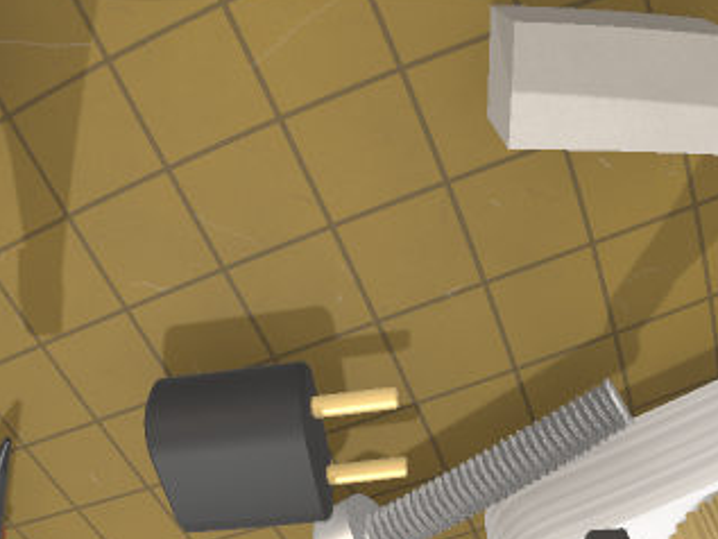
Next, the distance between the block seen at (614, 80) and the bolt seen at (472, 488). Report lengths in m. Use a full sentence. The segment joining the block seen at (614, 80) and the bolt seen at (472, 488) has a length of 0.089m.
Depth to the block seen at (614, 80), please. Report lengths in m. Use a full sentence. The block seen at (614, 80) has a depth from the camera of 0.108m.
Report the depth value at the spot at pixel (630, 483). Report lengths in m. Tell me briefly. The camera depth at the spot at pixel (630, 483) is 0.148m.
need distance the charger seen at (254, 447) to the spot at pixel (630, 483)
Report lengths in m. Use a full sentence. The charger seen at (254, 447) and the spot at pixel (630, 483) sit about 0.081m from each other.
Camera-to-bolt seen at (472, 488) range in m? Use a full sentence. The bolt seen at (472, 488) appears at a camera distance of 0.152m.
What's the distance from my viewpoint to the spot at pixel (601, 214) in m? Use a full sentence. From the lens, the spot at pixel (601, 214) is about 0.139m away.
